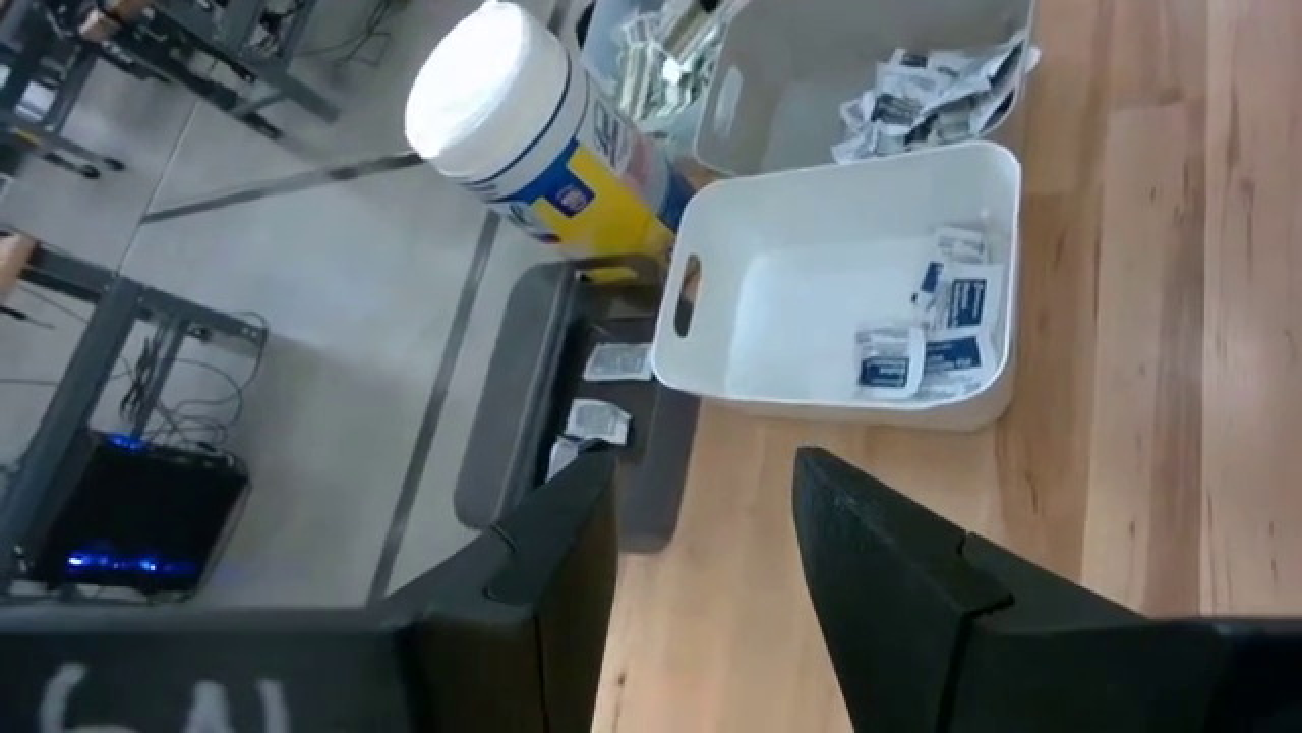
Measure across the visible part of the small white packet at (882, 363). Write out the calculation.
Real span ≈ 3.7 cm
Opposite edges: (857, 363), (922, 363)
Span in pixels = 922 - 857 = 65 px
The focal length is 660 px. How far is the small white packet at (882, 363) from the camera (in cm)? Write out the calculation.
Distance = focal length × real span / span in pixels = 660 × 3.7 / 65 = 37.6 cm
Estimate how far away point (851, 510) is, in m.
0.082
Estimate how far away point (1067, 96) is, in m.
0.395
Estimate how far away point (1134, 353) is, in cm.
33.3
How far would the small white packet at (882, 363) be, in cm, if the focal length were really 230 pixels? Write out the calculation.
Distance = focal length × real span / span in pixels = 230 × 3.7 / 65 = 13.1 cm
